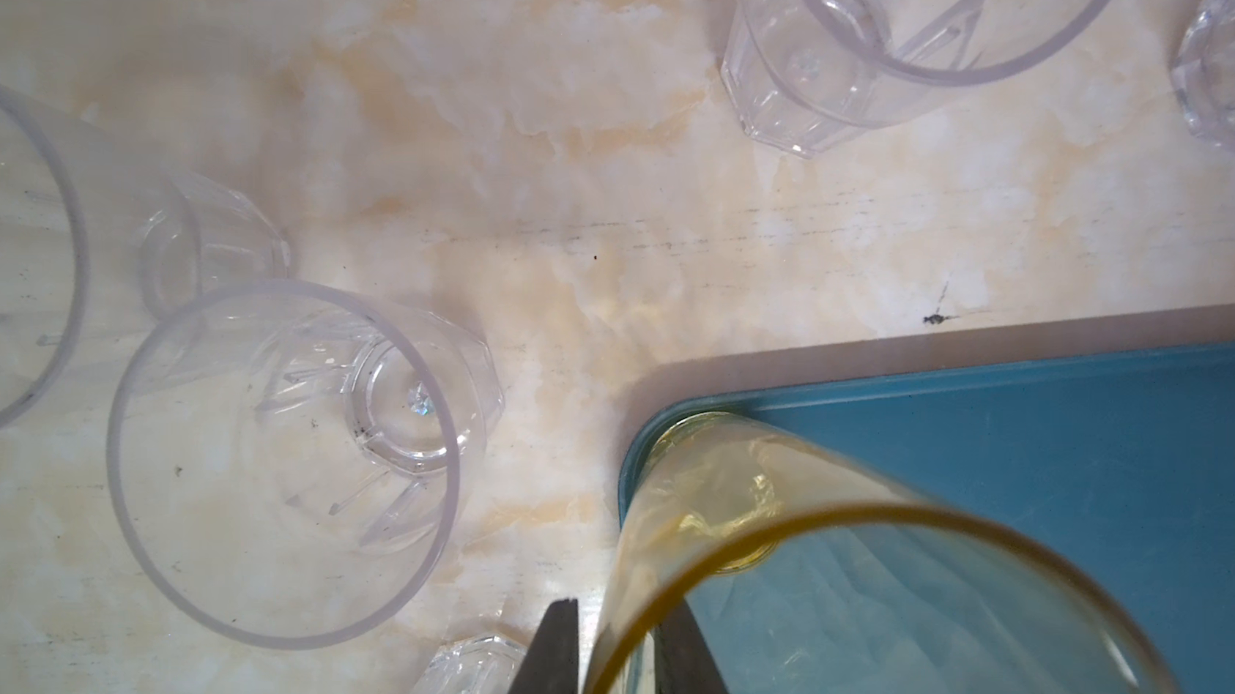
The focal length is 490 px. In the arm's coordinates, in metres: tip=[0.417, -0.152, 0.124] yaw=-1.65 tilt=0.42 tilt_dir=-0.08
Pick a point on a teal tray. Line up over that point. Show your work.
Teal tray: pixel (1139, 457)
Where the gripper would land: (610, 470)
Offset right in the picture ≈ 0.213 m
Offset up in the picture ≈ 0.005 m
Picture right, in the arm's axes = (cos(yaw), sin(yaw)) = (cos(-1.65), sin(-1.65)) = (-0.079, -0.997)
Picture up, in the arm's axes = (-sin(yaw), cos(yaw)) = (0.997, -0.079)
Move = offset right × picture right + offset up × picture up = 0.213 × (-0.079, -0.997) + 0.005 × (0.997, -0.079) = (-0.012, -0.213) m
Target = tip + move = (0.417, -0.152) + (-0.012, -0.213) = (0.405, -0.365) m
Length of the move = √((-0.012)² + (-0.213)²) = 0.213 m
Lined up to begin with (within 0.02 m)? 0.213 ≥ 0.02, so no
